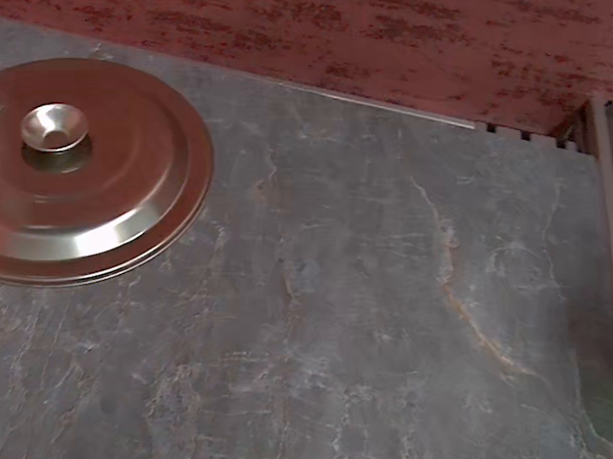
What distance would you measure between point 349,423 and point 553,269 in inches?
8.29

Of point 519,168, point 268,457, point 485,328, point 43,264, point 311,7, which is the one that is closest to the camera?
point 268,457

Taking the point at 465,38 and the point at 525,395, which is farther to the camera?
the point at 465,38

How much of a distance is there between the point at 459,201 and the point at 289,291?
6.85 inches

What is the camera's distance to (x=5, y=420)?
1.050 feet

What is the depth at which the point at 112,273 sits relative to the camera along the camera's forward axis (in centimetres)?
40.9

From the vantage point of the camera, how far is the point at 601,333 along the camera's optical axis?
474 millimetres

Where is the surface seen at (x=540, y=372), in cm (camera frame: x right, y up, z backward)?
(14.5, -9.0, -44.2)

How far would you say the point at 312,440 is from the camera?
1.209 ft

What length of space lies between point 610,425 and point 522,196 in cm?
18.8

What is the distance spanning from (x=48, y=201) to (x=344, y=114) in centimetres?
28.9

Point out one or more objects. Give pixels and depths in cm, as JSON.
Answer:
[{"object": "steel lid", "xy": [109, 211], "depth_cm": 42.9}]

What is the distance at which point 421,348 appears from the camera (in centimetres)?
43.1

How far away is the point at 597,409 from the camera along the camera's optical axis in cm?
43.3

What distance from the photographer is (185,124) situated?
0.523 meters

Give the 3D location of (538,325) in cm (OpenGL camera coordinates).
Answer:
(15.1, -6.5, -46.7)

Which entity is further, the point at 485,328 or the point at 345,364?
the point at 485,328

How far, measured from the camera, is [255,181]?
0.502m
